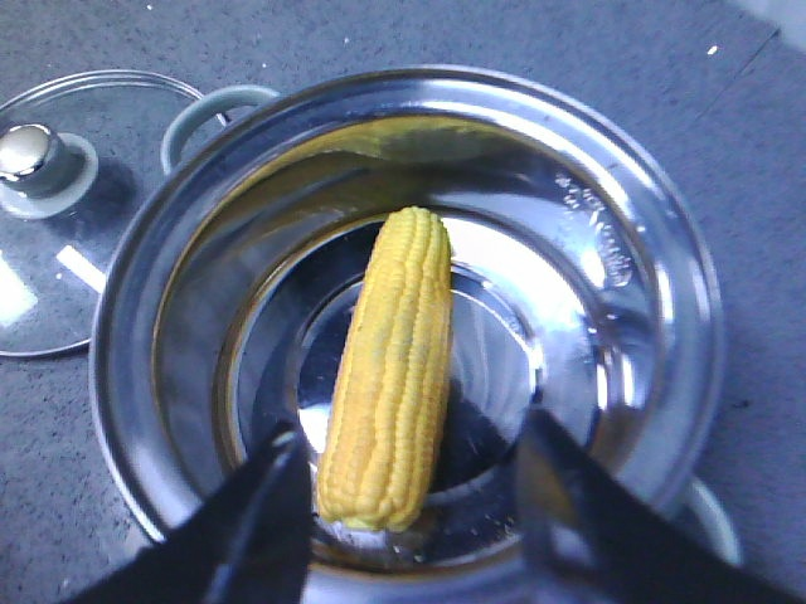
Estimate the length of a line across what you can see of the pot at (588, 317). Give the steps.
Physical size ≈ 23.7 cm
Edge pixels: (93, 338), (720, 331)
Apparent size = √((720 − 93)² + (338 − 331)²) = 627 px
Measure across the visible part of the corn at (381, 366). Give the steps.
Physical size ≈ 4.8 cm
Edge pixels: (342, 359), (447, 380)
Apparent size = √((447 − 342)² + (380 − 359)²) = 107 px
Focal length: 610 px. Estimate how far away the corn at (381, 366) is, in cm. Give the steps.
Depth = focal length × physical size ÷ apparent size = 610 × 4.8 ÷ 107 = 27.4 cm
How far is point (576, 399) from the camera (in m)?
0.273
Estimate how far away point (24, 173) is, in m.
0.402
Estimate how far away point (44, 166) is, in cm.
40.7
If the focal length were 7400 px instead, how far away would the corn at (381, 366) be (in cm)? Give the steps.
Depth = focal length × physical size ÷ apparent size = 7400 × 4.8 ÷ 107 = 332.0 cm
